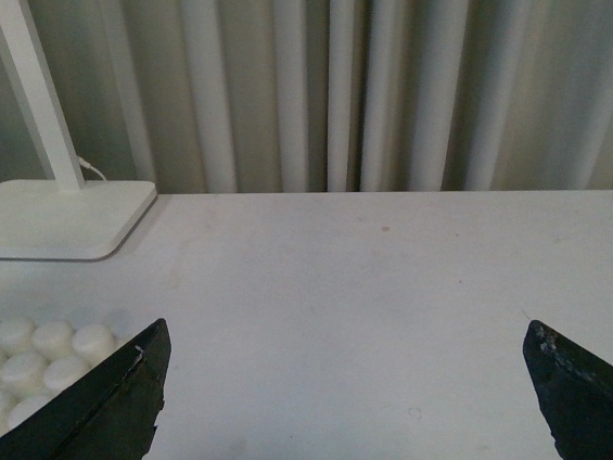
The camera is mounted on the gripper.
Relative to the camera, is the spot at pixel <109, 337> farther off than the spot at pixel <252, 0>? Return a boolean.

false

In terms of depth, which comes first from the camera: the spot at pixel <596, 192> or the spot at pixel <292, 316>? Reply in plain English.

The spot at pixel <292, 316> is the nearer one.

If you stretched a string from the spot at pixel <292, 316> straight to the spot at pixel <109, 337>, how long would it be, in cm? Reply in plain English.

Roughly 14.4 cm.

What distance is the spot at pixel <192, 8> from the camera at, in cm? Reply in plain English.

It's about 49.4 cm away.

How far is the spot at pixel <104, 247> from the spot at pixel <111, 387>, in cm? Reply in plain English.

Looks like 40.7 cm.

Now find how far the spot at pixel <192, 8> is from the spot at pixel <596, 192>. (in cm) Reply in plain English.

Close to 56.3 cm.

